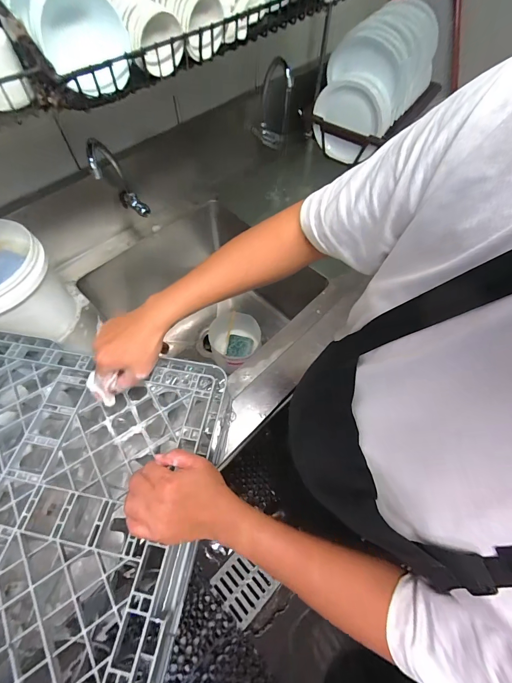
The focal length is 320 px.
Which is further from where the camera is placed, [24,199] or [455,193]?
[24,199]

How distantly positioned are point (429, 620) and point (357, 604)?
0.075 m

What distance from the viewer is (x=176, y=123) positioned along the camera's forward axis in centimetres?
86.3

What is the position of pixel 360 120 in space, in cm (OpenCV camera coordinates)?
(30.6, -64.6, 92.1)

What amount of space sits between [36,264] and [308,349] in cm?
56.8

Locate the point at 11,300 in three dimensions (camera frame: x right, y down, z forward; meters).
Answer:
(-0.440, -0.074, 0.568)

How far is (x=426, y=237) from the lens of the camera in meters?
0.257

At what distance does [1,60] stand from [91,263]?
1.745ft

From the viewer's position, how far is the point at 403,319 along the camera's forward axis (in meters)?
0.274

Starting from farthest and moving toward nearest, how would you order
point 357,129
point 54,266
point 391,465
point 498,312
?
1. point 357,129
2. point 54,266
3. point 391,465
4. point 498,312

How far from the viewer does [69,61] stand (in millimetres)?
435

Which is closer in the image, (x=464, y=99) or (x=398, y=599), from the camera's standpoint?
(x=464, y=99)

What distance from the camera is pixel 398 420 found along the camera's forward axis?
27.6cm

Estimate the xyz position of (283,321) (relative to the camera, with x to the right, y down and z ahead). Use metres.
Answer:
(0.097, -0.070, 1.117)

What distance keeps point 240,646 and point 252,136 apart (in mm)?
1741

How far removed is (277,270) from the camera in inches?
16.90

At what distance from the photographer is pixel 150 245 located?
0.909m

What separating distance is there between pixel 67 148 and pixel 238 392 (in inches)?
26.02

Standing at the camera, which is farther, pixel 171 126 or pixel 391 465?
pixel 171 126

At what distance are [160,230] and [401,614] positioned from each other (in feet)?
3.105

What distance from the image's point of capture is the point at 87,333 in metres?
0.762

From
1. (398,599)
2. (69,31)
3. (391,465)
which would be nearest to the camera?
(391,465)

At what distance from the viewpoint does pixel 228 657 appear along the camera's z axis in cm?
109.3
